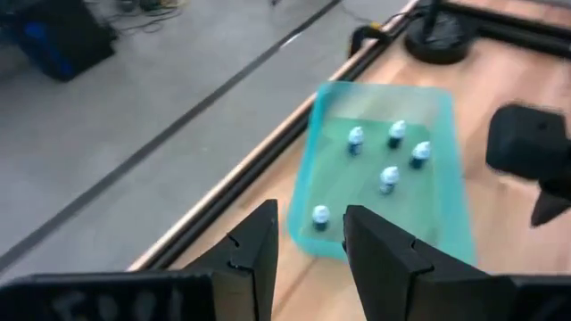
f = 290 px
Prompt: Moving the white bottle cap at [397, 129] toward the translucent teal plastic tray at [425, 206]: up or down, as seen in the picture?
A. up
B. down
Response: B. down

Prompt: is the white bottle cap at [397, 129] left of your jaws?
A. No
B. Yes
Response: A. No

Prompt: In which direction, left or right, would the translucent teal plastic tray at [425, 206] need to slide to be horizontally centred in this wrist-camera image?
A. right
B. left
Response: B. left

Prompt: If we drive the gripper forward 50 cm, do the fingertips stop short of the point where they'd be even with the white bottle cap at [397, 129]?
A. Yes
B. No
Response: B. No

